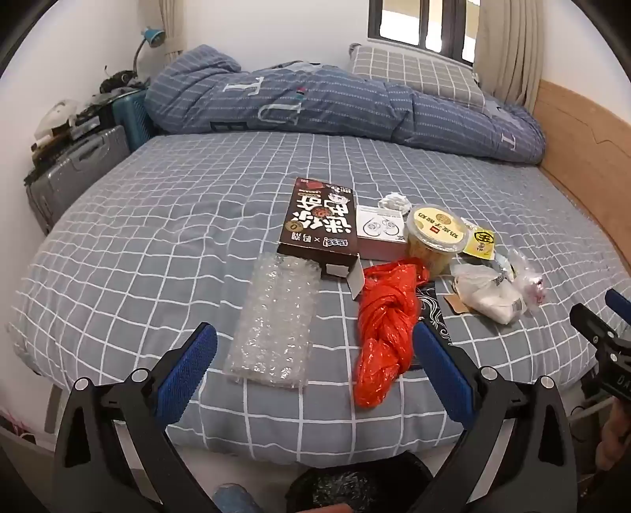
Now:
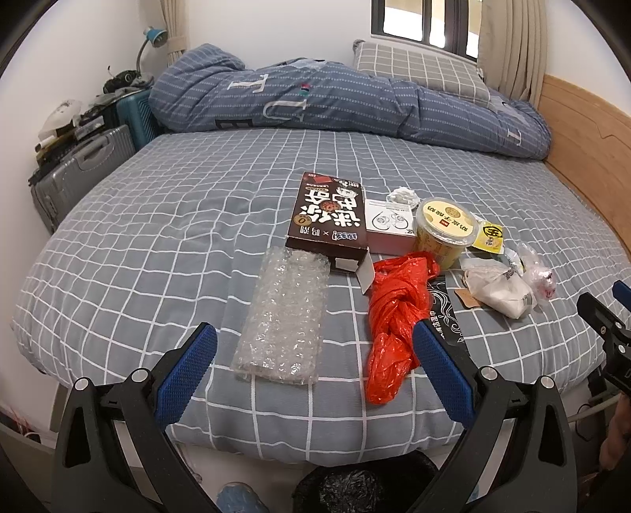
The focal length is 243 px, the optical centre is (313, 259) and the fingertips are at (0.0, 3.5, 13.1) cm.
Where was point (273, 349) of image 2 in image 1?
[264, 354]
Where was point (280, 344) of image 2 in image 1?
[270, 348]
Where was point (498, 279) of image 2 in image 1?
[488, 285]
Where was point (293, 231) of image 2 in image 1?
[285, 237]
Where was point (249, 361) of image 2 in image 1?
[241, 365]
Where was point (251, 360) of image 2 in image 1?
[242, 364]
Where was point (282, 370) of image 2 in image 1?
[273, 374]
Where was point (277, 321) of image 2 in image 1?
[268, 326]
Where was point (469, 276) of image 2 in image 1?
[459, 281]
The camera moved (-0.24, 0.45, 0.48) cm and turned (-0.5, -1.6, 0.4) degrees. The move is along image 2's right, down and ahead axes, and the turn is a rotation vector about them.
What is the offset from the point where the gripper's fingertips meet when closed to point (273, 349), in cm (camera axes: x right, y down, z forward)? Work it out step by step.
Same point in image 1: (264, 354)
Lens distortion: small
Corrected for the turn = (264, 354) rotated by (0.5, 1.6, -0.4) degrees = (272, 351)
Parallax in y = 351 - 349 = 2 px, too small to triangulate
Estimated depth ~ 19.3 cm
Right of the camera ~ -3.4 cm
Down from the camera ~ 7.6 cm
Offset = (right, down, depth) - fingertips = (-3.4, 7.6, 19.3) - (0.0, 3.5, 13.1) = (-3.4, 4.1, 6.2) cm
Between the fingers? no
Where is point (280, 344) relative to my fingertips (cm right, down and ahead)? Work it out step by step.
Same point in image 1: (270, 348)
Lens distortion: small
Corrected for the turn = (270, 348) rotated by (0.5, 1.6, -0.4) degrees = (278, 345)
Parallax in x = 278 - 280 = -2 px, too small to triangulate
Estimated depth ~ 19.7 cm
Right of the camera ~ -2.8 cm
Down from the camera ~ 7.2 cm
Offset = (right, down, depth) - fingertips = (-2.8, 7.2, 19.7) - (0.0, 3.5, 13.1) = (-2.8, 3.7, 6.6) cm
Between the fingers? no
